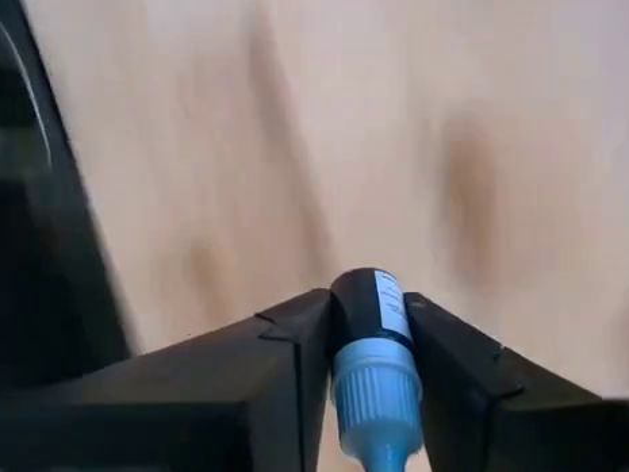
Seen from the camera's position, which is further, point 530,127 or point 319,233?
point 319,233

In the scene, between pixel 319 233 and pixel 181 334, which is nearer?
pixel 319 233

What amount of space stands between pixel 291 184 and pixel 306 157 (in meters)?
0.01

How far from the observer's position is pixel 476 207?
140 millimetres

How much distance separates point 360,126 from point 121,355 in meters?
0.14

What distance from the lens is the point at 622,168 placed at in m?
0.13

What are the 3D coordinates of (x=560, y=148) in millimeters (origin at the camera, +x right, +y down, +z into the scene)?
(75, -27, 130)

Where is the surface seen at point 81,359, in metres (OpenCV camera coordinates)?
(-0.105, 0.055, 0.199)

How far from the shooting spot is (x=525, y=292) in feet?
0.46

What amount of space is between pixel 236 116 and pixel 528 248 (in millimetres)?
109

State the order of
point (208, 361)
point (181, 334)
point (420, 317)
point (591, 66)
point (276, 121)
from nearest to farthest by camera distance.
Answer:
point (208, 361), point (420, 317), point (591, 66), point (276, 121), point (181, 334)

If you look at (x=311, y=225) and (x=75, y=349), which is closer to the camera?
(x=311, y=225)

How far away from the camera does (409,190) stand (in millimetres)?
145

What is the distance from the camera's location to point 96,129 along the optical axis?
0.18m

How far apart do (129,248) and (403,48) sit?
131 millimetres

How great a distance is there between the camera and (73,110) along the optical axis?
0.580 feet

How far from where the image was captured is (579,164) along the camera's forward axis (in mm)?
129

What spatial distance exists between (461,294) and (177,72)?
0.13m

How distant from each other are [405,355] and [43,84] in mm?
175

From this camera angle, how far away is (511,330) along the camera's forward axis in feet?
0.47

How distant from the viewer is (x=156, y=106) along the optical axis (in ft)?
0.54

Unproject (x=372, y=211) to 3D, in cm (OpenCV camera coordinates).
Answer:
(2.0, -0.8, 15.0)

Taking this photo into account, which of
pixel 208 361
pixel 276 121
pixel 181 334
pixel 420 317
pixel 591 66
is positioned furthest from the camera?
pixel 181 334
